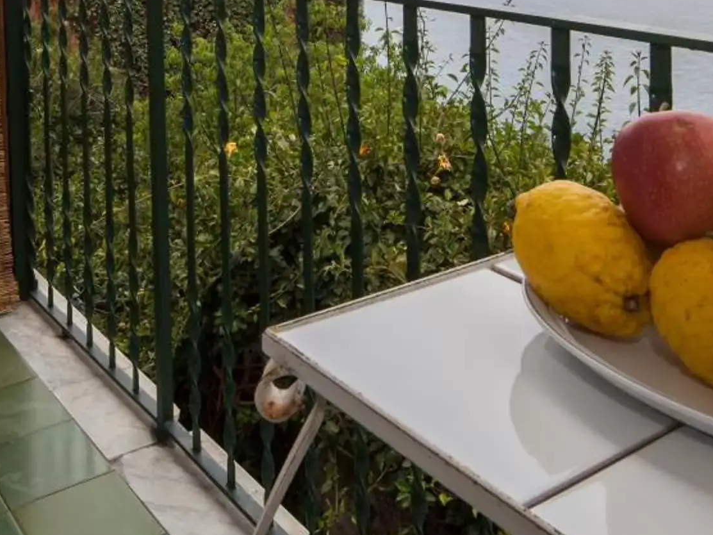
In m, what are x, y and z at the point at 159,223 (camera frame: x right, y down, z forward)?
(-0.40, -0.09, 2.04)

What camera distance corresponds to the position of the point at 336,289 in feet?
9.23

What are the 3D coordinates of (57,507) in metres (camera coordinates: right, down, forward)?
(-0.57, 0.45, 1.91)

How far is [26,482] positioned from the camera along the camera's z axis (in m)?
1.99

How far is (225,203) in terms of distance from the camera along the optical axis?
6.42ft

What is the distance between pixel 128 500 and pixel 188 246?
0.51m

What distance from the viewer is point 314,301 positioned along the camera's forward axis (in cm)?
171

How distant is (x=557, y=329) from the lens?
0.72 m

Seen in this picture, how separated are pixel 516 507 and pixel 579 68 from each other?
0.87 meters

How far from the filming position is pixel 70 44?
8.46 feet

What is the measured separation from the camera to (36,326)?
8.83 feet

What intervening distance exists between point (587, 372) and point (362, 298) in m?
0.19

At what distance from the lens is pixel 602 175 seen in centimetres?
197

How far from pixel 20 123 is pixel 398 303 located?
7.13 ft

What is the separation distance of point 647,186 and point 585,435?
0.19 meters

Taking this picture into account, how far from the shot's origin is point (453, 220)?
269 centimetres

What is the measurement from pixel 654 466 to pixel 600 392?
0.30 feet

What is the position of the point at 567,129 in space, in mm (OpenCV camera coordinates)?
(249, -167, 1249)
